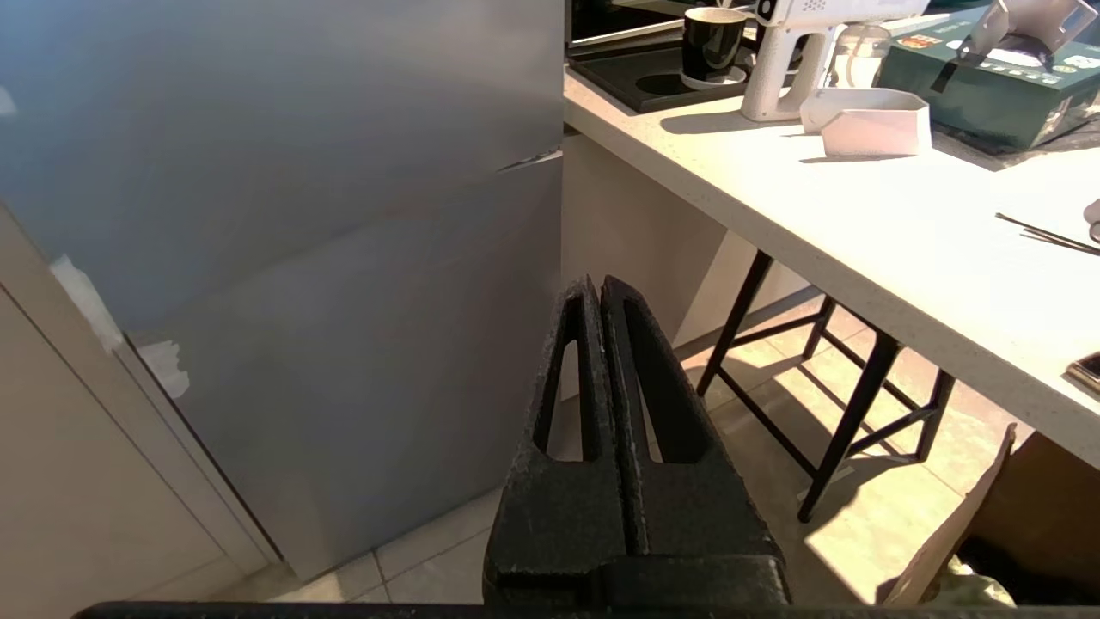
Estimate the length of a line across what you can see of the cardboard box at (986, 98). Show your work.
Physical size ≈ 14.0 cm
Endpoints: (975, 134), (1007, 37)
Size in pixels = sqrt((1007 - 975)^2 + (134 - 37)^2) = 102 px
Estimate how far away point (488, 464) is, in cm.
125.6
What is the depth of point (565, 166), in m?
0.974
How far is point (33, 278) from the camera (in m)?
0.673
